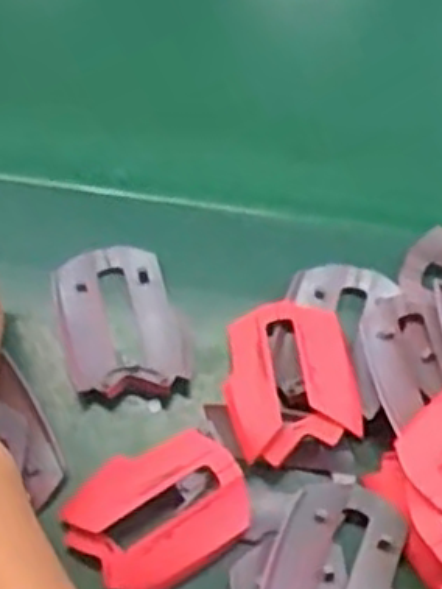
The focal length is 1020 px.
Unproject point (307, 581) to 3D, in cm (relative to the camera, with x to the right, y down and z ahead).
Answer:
(3.9, 12.8, 44.7)

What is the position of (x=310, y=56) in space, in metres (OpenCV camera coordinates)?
(0.082, -0.216, 0.973)

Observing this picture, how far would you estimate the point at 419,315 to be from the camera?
494mm

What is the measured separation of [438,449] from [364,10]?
585 millimetres

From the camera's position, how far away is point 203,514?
0.451m

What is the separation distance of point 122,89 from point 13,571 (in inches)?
25.90

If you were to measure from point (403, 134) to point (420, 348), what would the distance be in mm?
553

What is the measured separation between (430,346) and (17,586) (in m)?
0.227

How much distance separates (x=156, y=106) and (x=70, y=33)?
111 mm

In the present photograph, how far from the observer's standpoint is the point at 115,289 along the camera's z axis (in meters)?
0.518

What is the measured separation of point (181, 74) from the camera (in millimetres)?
981

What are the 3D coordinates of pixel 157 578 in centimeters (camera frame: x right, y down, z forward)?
(-2.8, 12.6, 44.4)

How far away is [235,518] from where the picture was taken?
454 mm

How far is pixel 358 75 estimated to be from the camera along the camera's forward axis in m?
0.983

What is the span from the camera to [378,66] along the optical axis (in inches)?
38.52

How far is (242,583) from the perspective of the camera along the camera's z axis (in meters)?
0.446

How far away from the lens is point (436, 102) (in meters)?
0.984
